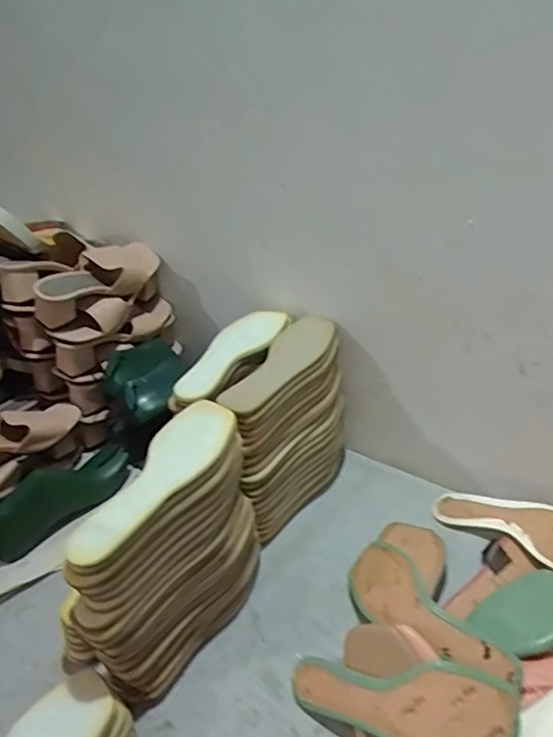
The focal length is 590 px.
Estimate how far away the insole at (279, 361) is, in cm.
79.8
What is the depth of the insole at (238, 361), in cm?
84.2
